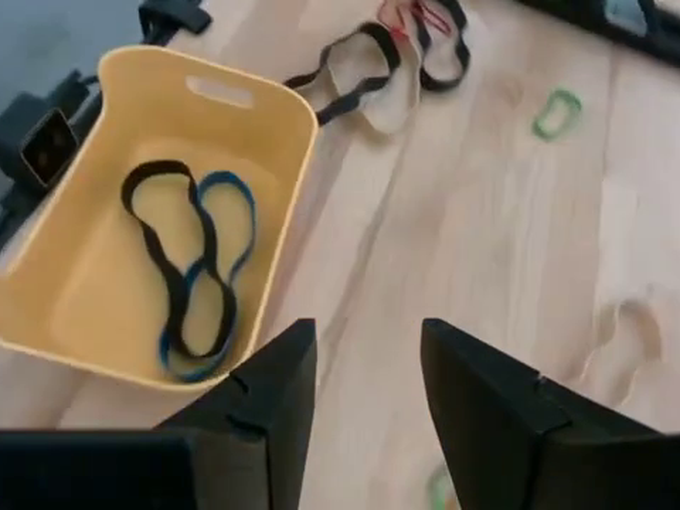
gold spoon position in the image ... No gold spoon in this image.
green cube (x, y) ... Green cube not visible.
